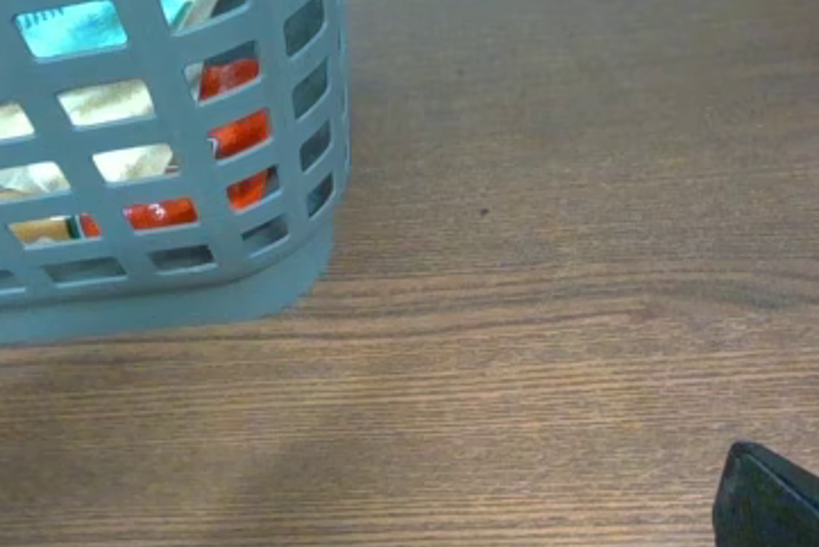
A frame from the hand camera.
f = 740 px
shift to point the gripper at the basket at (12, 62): Left 82 mm; up 30 mm.
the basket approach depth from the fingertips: 107 mm.
